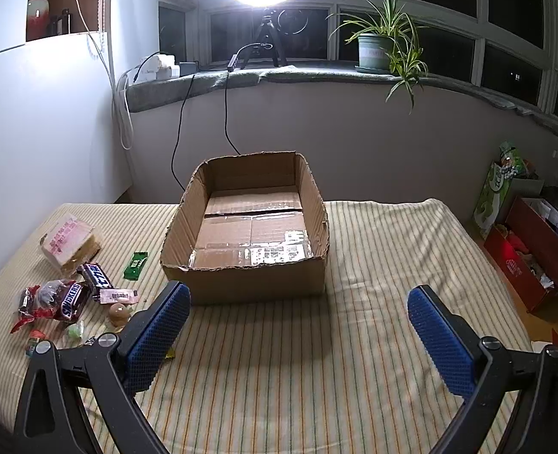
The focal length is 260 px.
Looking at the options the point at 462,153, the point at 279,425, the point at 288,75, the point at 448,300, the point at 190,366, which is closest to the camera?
the point at 279,425

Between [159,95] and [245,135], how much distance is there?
27.9 cm

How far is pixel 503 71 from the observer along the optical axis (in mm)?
946

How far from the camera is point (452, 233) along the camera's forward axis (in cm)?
32.8

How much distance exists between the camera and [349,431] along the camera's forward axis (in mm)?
157

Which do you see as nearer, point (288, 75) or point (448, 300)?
point (448, 300)

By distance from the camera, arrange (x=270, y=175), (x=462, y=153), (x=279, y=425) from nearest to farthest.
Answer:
1. (x=279, y=425)
2. (x=270, y=175)
3. (x=462, y=153)

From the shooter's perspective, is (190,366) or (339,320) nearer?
(190,366)

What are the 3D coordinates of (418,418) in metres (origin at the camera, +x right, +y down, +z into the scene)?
(0.112, 0.164, 0.154)

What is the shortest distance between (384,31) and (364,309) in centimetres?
66.1

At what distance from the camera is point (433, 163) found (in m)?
0.657

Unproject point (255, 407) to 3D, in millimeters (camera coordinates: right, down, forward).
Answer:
(-22, 149, 181)

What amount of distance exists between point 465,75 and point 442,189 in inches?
39.68

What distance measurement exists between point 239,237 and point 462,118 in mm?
680

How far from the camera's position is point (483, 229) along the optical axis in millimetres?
682

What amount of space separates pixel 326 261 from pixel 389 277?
0.102 meters

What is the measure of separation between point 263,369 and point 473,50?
1755 millimetres

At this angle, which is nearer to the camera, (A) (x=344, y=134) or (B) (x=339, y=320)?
(B) (x=339, y=320)

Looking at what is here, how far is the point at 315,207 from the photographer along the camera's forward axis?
1.079 ft

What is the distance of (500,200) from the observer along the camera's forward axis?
585 millimetres

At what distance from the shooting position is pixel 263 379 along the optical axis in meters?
0.203

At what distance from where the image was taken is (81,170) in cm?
54.8

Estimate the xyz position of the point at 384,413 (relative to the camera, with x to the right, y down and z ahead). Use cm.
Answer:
(8.3, 15.7, 16.5)
